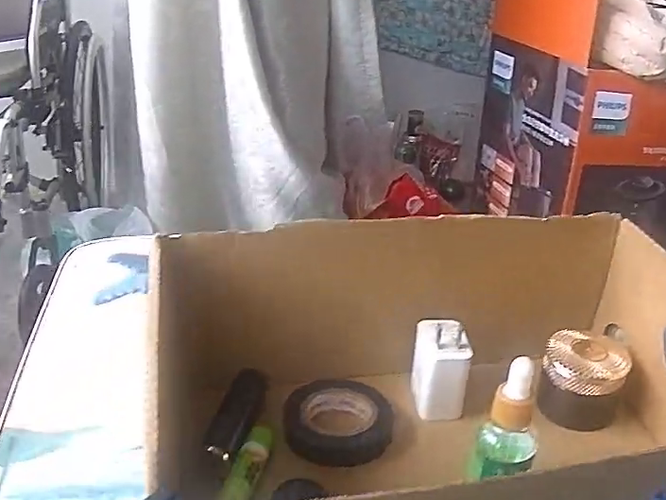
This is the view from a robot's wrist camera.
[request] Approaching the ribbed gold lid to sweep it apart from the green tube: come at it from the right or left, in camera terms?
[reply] left
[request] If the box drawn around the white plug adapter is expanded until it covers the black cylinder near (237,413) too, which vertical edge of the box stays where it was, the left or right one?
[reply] right
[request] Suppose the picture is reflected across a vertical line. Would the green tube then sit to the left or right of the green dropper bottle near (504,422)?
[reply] right
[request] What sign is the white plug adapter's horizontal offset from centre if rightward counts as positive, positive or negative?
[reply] positive
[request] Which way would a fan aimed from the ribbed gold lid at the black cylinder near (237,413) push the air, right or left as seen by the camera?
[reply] left
